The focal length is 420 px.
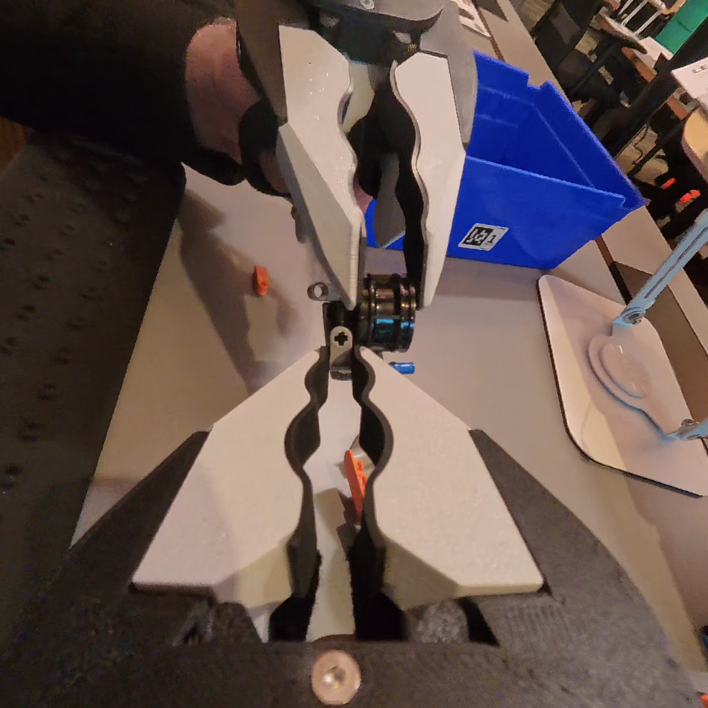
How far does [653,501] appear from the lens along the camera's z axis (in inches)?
13.51

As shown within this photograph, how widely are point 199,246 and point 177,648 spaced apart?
11.86 inches

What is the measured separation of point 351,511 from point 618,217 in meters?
0.392

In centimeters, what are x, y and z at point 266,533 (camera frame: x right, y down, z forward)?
(-1.5, 3.1, 6.8)

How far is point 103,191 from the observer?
0.280 m

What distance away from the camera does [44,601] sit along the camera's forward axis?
0.056 meters

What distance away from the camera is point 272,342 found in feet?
0.941

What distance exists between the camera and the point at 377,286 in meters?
0.151

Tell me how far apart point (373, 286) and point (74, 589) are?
11.9cm

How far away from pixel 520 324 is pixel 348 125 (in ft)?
0.919

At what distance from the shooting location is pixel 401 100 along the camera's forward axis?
16.6 cm

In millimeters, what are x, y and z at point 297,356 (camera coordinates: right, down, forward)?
(-40, 4, 289)

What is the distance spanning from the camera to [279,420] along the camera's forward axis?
0.314 feet

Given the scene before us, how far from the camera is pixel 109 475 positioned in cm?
20.1

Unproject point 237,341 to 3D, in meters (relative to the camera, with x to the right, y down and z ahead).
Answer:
(-0.079, -0.007, 0.276)

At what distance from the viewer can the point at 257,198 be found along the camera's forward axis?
1.206 ft
